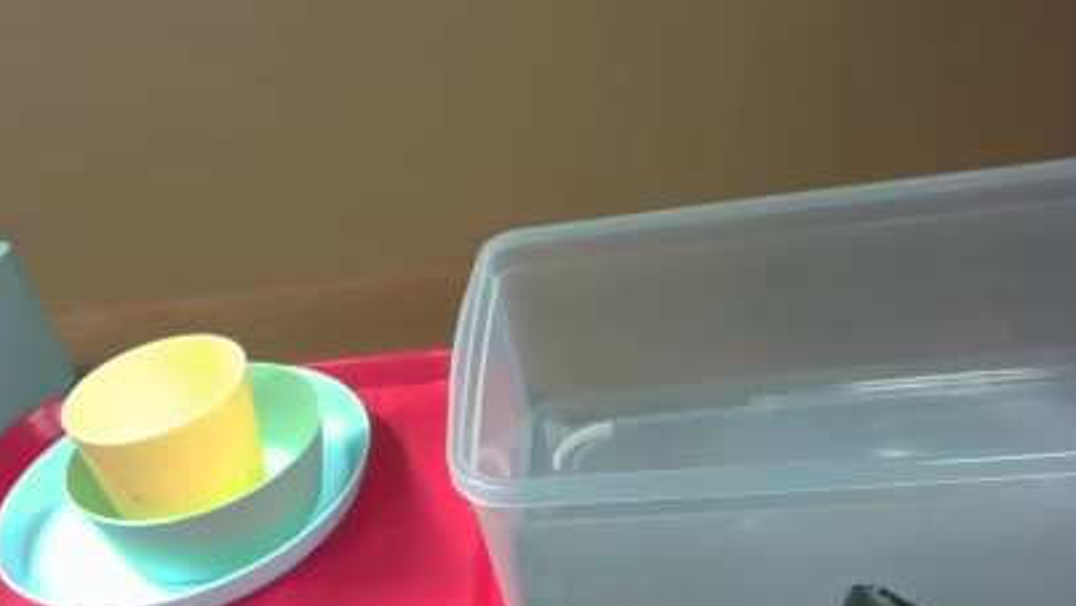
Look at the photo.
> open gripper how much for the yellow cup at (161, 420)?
I'd say 0.07 m.
